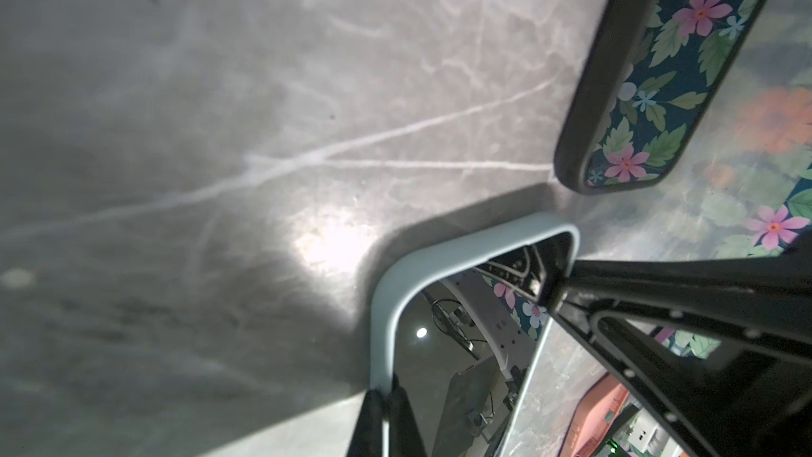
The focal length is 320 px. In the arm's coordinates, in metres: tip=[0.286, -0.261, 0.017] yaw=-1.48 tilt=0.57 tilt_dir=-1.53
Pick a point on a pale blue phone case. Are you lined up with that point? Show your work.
Pale blue phone case: at (384, 290)
Spot straight below the gripper: (369, 385)
Offset right in the picture ≈ 0.002 m
Offset up in the picture ≈ 0.037 m
Picture right, in the arm's axes = (cos(yaw), sin(yaw)) = (cos(-1.48), sin(-1.48)) = (0.091, -0.996)
Picture up, in the arm's axes = (-sin(yaw), cos(yaw)) = (0.996, 0.091)
Move = offset right * picture right + offset up * picture up = 0.002 * (0.091, -0.996) + 0.037 * (0.996, 0.091) = (0.037, 0.001) m
Target = tip + move = (0.286, -0.261) + (0.037, 0.001) = (0.323, -0.260) m
Length of the move = sqrt(0.037^2 + 0.001^2) = 0.037 m
Lined up (within 0.02 m)? 0.037 >= 0.02, so no
